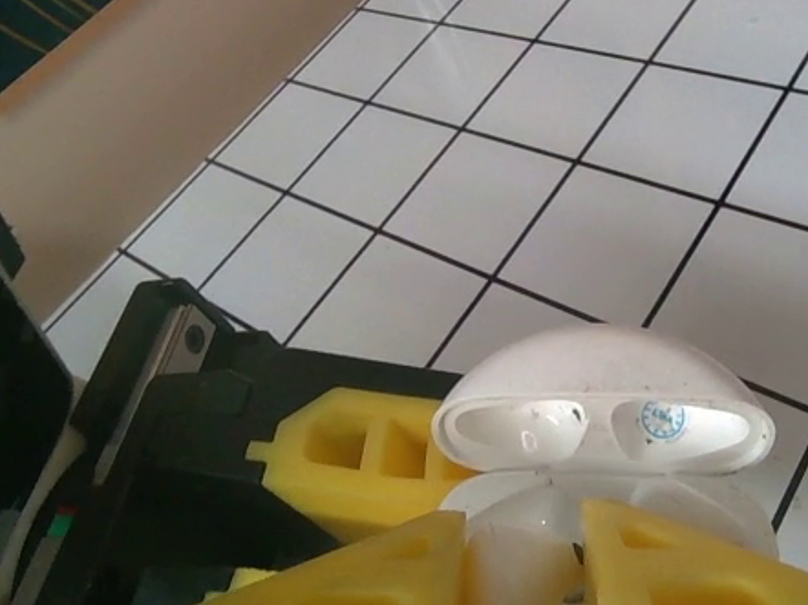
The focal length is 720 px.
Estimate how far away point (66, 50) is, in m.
0.56
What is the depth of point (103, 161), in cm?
60.0
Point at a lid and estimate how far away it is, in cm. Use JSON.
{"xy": [606, 399], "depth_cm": 9.7}
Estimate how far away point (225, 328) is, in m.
0.16
